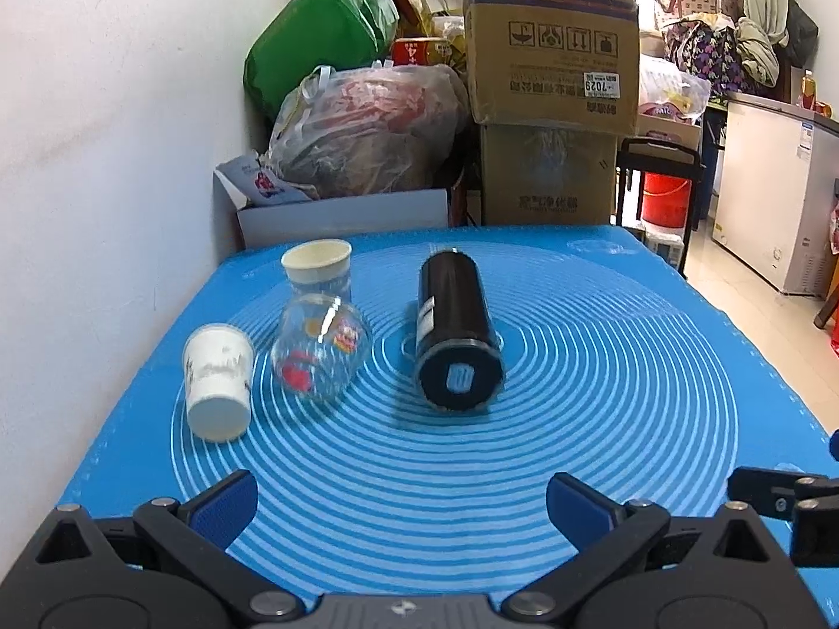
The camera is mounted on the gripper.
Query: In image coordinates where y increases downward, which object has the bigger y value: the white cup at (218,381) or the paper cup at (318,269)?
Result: the white cup
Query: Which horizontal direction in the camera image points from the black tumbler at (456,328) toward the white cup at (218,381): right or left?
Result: left
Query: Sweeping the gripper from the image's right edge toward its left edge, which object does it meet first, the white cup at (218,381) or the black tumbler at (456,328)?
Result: the black tumbler
